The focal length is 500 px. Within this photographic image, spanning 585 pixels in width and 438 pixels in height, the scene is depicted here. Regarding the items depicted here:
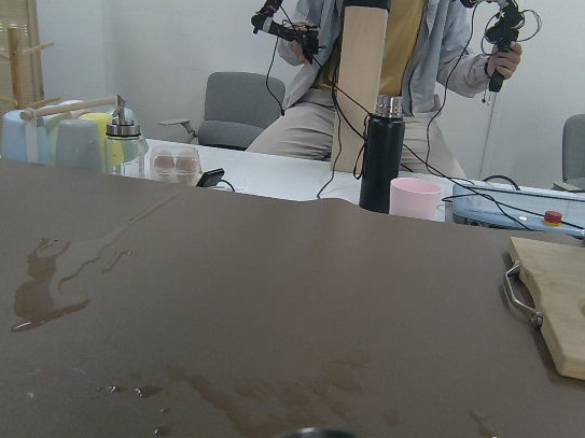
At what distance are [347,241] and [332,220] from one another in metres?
0.067

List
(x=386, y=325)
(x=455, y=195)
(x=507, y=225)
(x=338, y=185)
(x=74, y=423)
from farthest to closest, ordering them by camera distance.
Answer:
1. (x=338, y=185)
2. (x=455, y=195)
3. (x=507, y=225)
4. (x=386, y=325)
5. (x=74, y=423)

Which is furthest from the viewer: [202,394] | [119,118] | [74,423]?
[119,118]

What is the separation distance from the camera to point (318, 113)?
63.01 inches

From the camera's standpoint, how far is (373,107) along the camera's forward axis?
1212mm

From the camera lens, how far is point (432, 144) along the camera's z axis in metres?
1.437

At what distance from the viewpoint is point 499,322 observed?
1.370 feet

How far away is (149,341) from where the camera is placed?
36.4 cm

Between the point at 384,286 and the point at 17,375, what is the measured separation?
11.69 inches

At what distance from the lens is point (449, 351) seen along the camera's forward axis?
0.375m

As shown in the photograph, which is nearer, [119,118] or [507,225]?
[119,118]

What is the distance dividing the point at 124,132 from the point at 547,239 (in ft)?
2.036

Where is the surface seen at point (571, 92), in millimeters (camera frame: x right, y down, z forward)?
(1300, -592, 2271)

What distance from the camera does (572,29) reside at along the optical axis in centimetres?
219.2

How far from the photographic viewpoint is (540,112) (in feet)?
7.621

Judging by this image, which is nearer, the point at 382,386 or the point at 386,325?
the point at 382,386

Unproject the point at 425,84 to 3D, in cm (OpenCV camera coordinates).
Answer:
(41.5, -42.2, 154.8)

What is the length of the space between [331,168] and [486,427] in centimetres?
101.6

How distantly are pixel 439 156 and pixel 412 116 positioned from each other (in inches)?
8.50

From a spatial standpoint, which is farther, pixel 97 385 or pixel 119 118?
pixel 119 118

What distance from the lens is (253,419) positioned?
11.79 inches

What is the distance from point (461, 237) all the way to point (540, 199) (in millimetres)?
549

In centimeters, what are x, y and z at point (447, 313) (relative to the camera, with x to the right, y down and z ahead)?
(13.3, 8.1, 42.6)
